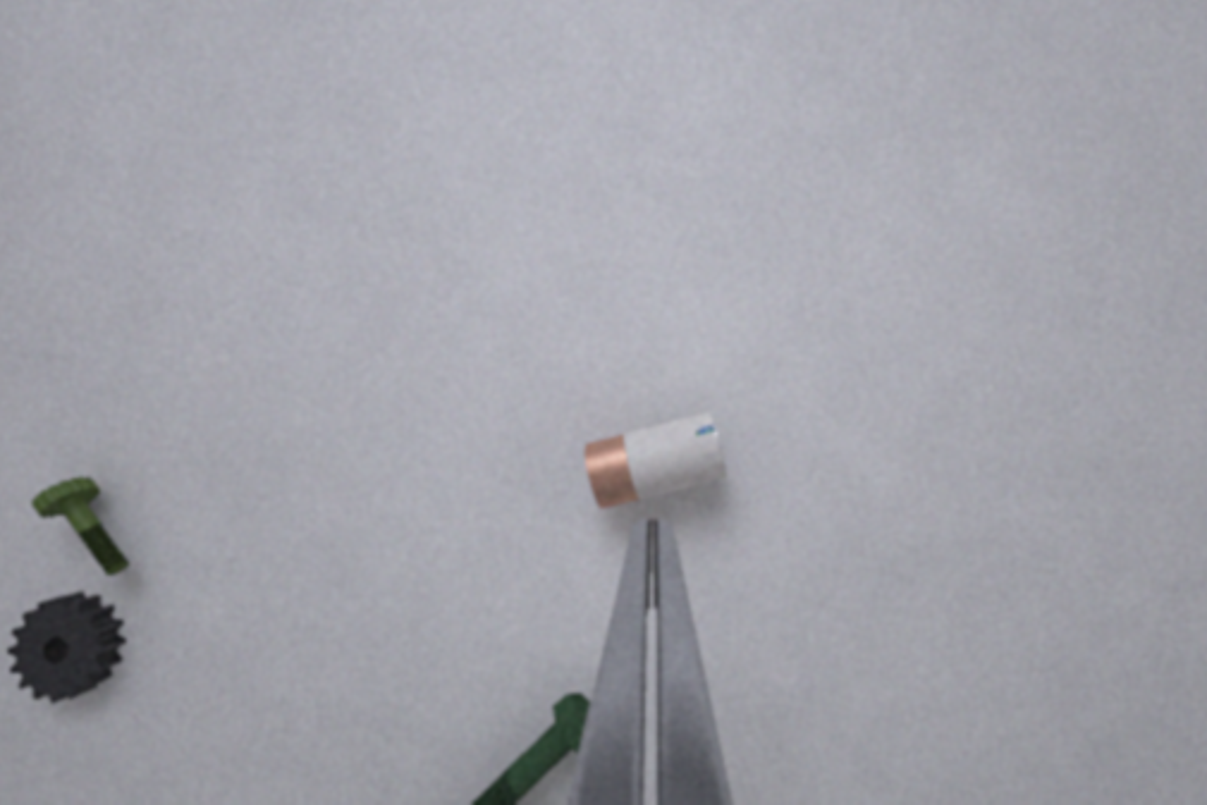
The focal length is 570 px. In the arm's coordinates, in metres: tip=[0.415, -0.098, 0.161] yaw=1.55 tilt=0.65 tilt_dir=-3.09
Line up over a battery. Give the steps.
Battery: pixel (653, 462)
Spot straight below the gripper: (662, 493)
Offset right in the picture: about -0.002 m
Offset up in the picture: about 0.012 m
Picture right, in the arm's axes = (cos(yaw), sin(yaw)) = (cos(1.55), sin(1.55)) = (0.021, 1.000)
Picture up, in the arm's axes = (-sin(yaw), cos(yaw)) = (-1.000, 0.021)
Move = offset right * picture right + offset up * picture up = -0.002 * (0.021, 1.000) + 0.012 * (-1.000, 0.021) = (-0.012, -0.002) m
Goal = tip + move = (0.415, -0.098) + (-0.012, -0.002) = (0.403, -0.100) m
Length of the move = sqrt((-0.012)^2 + (-0.002)^2) = 0.012 m
Lined up before the move (within 0.02 m)? 0.012 < 0.02, so yes
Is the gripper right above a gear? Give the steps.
Gear: pixel (65, 646)
Spot straight below the gripper: (662, 493)
Offset right in the picture: about -0.249 m
Offset up in the picture: about -0.068 m
Picture right, in the arm's axes = (cos(yaw), sin(yaw)) = (cos(1.55), sin(1.55)) = (0.021, 1.000)
Picture up, in the arm's axes = (-sin(yaw), cos(yaw)) = (-1.000, 0.021)
Move = offset right * picture right + offset up * picture up = -0.249 * (0.021, 1.000) + (-0.068) * (-1.000, 0.021) = (0.063, -0.250) m
Goal = tip + move = (0.415, -0.098) + (0.063, -0.250) = (0.478, -0.348) m
Length of the move = sqrt(0.063^2 + (-0.250)^2) = 0.258 m
Lined up (within 0.02 m)? 0.258 >= 0.02, so no
